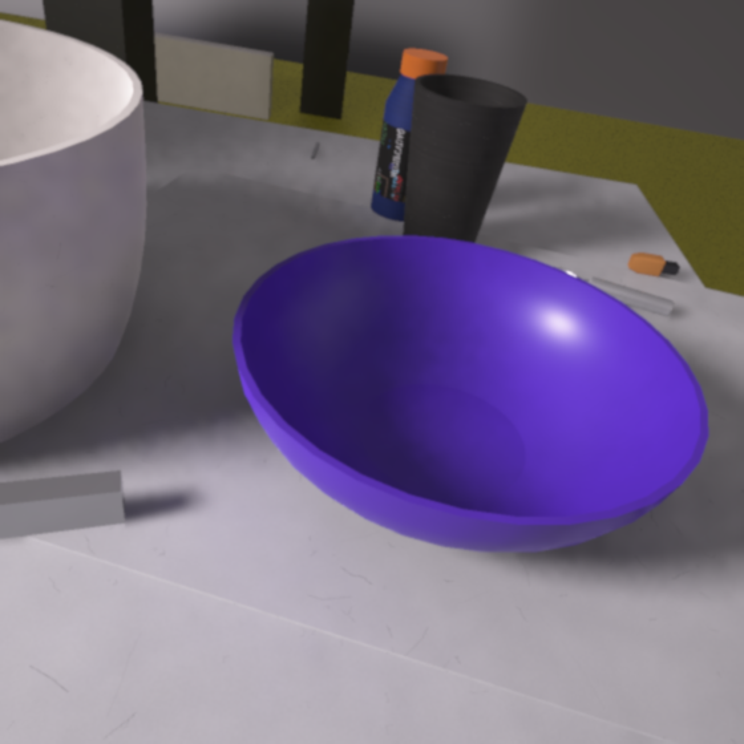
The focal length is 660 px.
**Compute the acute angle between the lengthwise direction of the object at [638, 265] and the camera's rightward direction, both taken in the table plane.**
6°

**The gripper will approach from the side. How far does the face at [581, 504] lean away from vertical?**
50°

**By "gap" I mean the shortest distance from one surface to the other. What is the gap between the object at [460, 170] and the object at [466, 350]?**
3.1 inches

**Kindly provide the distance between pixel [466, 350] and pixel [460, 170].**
4.9 inches

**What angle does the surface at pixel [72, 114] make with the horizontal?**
87°

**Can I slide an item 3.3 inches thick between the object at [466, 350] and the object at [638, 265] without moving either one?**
yes

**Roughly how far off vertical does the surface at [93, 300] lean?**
7°

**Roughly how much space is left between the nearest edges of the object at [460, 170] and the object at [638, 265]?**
4.5 inches

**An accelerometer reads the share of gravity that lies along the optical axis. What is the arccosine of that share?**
53°

